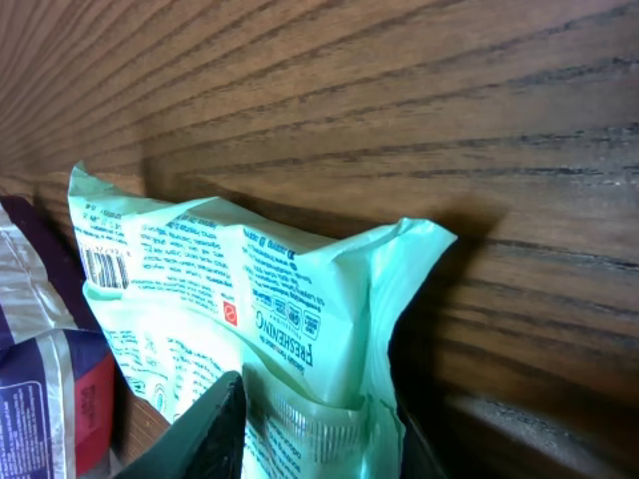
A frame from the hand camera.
The barcode at (105, 266): lateral and vertical shift needed to align the TCP? In millimeters, please. A rough figure will do. left by 63, up by 8
how far do the fingers have to go forward to get to the barcode at (105, 266)
In millimeters, please. A rough figure will do. Number only. 44
